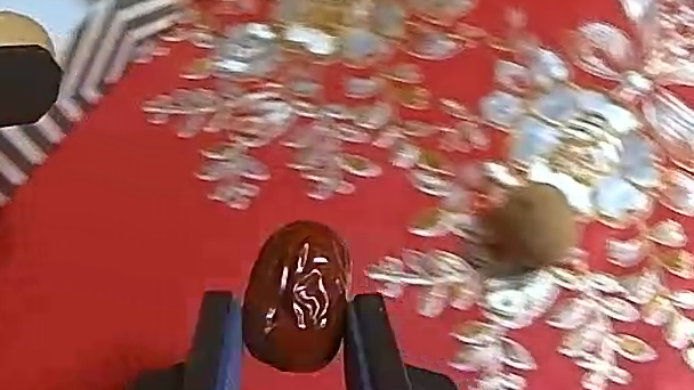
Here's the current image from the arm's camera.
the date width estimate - 0.02 m
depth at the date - 0.11 m
